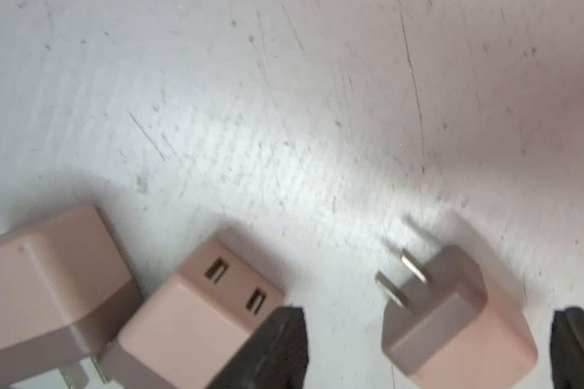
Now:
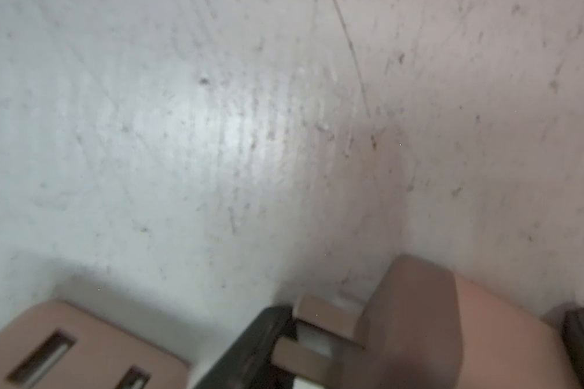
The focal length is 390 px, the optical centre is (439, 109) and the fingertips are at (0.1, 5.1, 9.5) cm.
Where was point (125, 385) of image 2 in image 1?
[255, 296]
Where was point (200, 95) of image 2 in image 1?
[334, 130]
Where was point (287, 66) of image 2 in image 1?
[384, 121]
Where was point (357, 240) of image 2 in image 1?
[406, 222]
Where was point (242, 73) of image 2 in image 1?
[359, 122]
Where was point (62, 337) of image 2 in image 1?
[222, 262]
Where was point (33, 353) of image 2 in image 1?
[211, 266]
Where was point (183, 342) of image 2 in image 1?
[283, 279]
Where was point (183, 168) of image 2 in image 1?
[313, 170]
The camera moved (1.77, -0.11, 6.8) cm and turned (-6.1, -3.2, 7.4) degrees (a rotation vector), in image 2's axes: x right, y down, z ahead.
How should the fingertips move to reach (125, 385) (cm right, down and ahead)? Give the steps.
Match in image 1: (255, 296)
Lens distortion: small
Corrected for the turn = (255, 296) rotated by (6.1, 3.2, -7.4) degrees = (310, 263)
Parallax in x = 310 - 125 = 185 px
Pixels from centre = 310 - 439 = -129 px
Depth = (focal length * move right - pixels from centre * move ahead) / parallax = (390 * 1.77 - (-129) * 6.8) / 185 = (690.3 - (-877.2)) / 185 = 1567.5 / 185 = 8.5 cm
Right of the camera ≈ -6.8 cm
Down from the camera ≈ 5.6 cm
From the fingertips = (right, down, depth) - fingertips = (-6.8, 5.6, 8.5) - (0.1, 5.1, 9.5) = (-6.9, 0.5, -1.0) cm
If I closed now, would that point be between the fingertips? no
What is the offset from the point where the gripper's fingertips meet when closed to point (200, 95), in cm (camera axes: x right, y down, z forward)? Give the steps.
Match in image 1: (334, 130)
Lens distortion: small
Corrected for the turn = (334, 130) rotated by (6.1, 3.2, -7.4) degrees = (358, 100)
Parallax in x = 358 - 200 = 158 px
Pixels from centre = 358 - 439 = -81 px
Depth = (focal length * move right - pixels from centre * move ahead) / parallax = (390 * 1.77 - (-81) * 6.8) / 158 = (690.3 - (-550.8)) / 158 = 1241.1 / 158 = 7.9 cm
Right of the camera = (x - centre x) * depth / focal length = (200 - 439) * 7.9 / 390 = -4.8 cm
Down from the camera = (y - centre y) * depth / focal length = (95 - 109) * 7.9 / 390 = -0.3 cm
From the fingertips = (right, down, depth) - fingertips = (-4.8, -0.3, 7.9) - (0.1, 5.1, 9.5) = (-4.9, -5.4, -1.6) cm
If I closed now, would that point be between the fingertips? no
